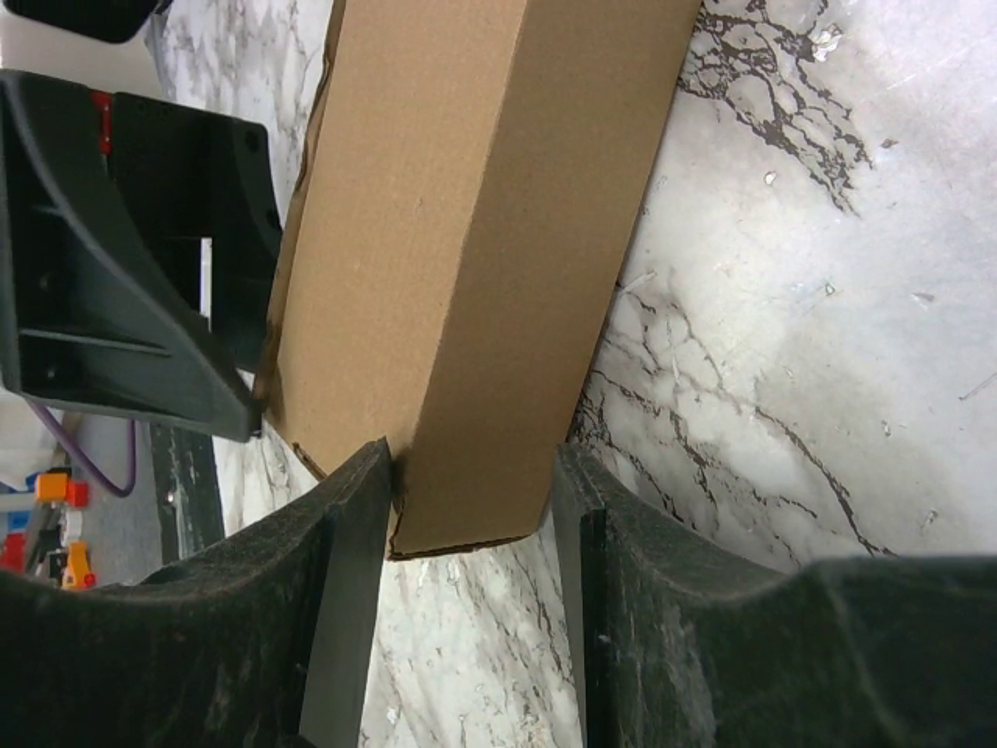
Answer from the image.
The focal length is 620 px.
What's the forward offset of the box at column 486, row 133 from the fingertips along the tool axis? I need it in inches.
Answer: Approx. 1.7 inches.
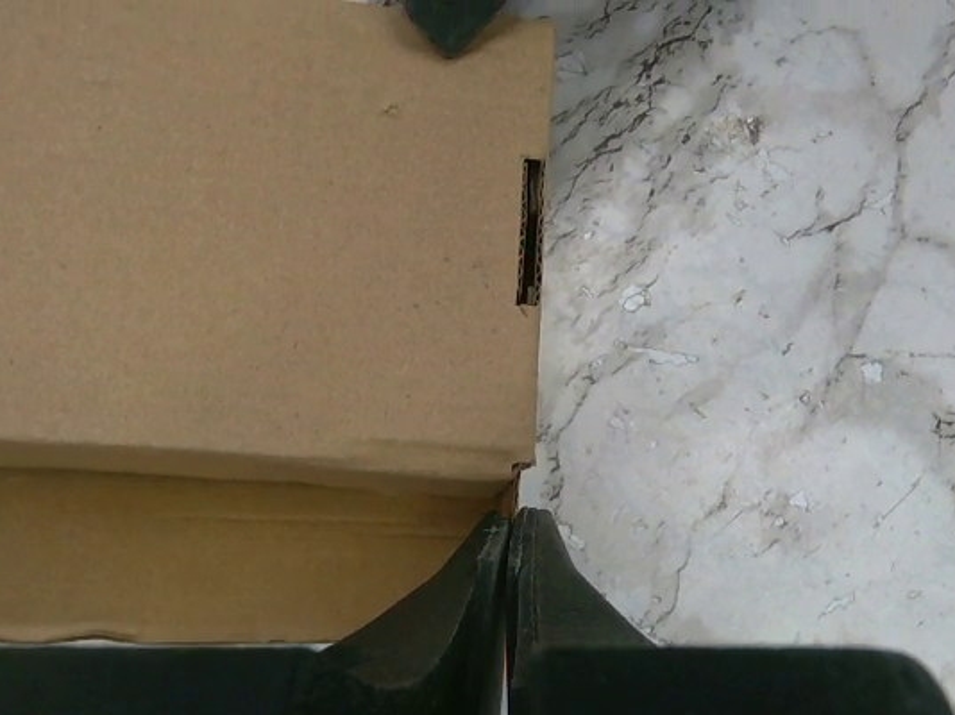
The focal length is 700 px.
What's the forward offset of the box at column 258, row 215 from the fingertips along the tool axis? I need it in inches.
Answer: Approx. 1.3 inches.
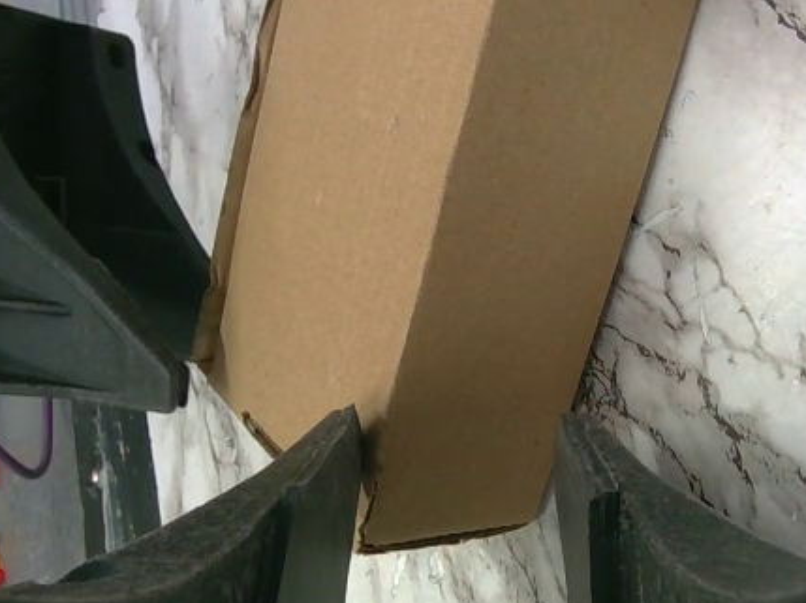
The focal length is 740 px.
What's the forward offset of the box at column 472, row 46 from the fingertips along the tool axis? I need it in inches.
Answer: Approx. 1.6 inches.
